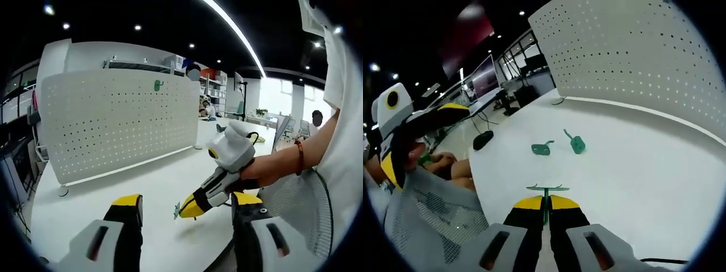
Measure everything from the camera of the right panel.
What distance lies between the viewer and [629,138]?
196 mm

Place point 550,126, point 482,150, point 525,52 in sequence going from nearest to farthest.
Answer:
point 550,126
point 482,150
point 525,52

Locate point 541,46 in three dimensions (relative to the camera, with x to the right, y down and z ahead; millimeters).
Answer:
(-16, -345, 341)

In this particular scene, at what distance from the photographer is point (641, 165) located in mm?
144

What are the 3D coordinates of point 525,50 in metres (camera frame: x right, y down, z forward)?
(-0.916, -3.846, 4.011)

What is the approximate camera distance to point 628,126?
220 mm

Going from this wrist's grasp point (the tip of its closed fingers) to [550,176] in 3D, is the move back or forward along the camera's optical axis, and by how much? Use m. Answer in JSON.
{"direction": "forward", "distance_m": 0.074}

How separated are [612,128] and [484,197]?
0.32 meters

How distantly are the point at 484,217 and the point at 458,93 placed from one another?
624.8 centimetres

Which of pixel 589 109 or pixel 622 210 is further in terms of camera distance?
pixel 589 109

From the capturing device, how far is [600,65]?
25.5 cm

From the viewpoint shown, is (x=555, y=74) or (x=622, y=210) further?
(x=555, y=74)

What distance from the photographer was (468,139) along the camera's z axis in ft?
10.17

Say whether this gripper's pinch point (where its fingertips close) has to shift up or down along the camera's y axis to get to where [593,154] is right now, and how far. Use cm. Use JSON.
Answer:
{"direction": "up", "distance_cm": 2.8}

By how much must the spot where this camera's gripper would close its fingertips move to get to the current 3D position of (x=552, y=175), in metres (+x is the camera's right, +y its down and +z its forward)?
(0.000, 0.006, 0.075)

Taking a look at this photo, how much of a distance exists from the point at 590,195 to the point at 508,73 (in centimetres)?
663.7

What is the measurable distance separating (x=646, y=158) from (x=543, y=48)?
1.492 ft

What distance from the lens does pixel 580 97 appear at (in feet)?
1.29

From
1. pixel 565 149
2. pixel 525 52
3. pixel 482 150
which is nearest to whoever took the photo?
pixel 565 149

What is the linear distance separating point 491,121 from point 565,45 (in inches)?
139.65

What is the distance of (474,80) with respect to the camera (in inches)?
28.34

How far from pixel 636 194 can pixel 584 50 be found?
13.83 inches

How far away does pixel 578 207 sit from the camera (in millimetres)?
79

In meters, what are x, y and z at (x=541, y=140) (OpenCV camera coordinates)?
(-0.012, 0.001, 0.296)

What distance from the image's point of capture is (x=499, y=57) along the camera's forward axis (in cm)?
491.5

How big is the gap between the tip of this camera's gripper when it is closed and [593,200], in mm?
63

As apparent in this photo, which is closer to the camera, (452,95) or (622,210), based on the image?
(622,210)
